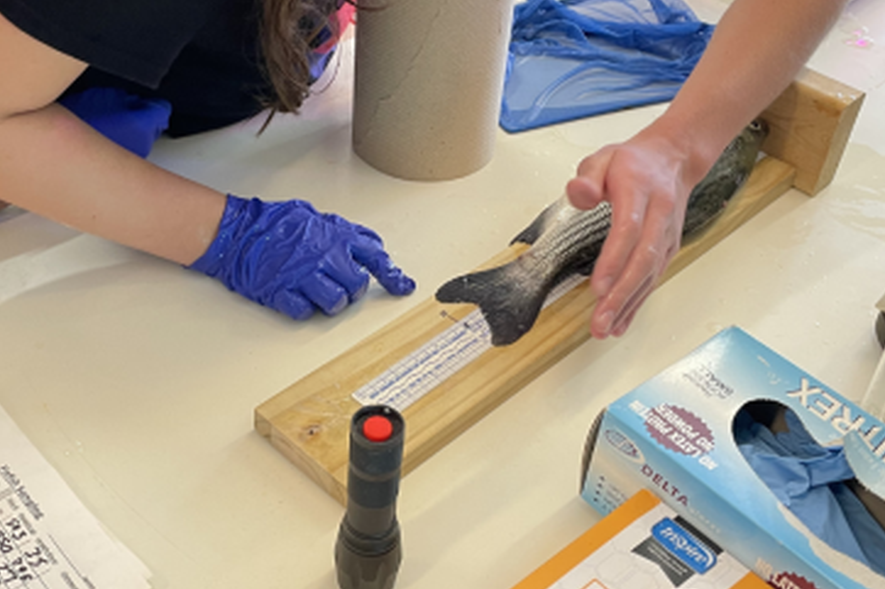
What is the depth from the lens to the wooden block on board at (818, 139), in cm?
91.2
